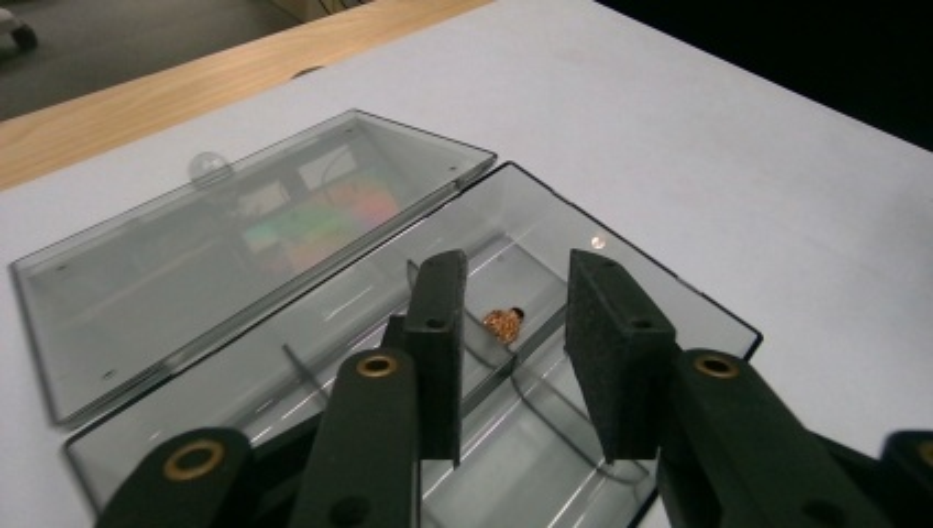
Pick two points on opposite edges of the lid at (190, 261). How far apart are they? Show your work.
True size: about 20.9 cm
Edges: (33, 352), (418, 130)
Size in the image = sqrt((418 - 33)^2 + (352 - 130)^2) = 444 px
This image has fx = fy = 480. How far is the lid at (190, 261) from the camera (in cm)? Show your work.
Depth = focal length * true size / size in the image = 480 * 20.9 / 444 = 22.6 cm
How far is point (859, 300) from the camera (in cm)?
23.8
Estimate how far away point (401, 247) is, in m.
0.192
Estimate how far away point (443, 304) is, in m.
0.071
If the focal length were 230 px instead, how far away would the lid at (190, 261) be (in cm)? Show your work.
Depth = focal length * true size / size in the image = 230 * 20.9 / 444 = 10.8 cm
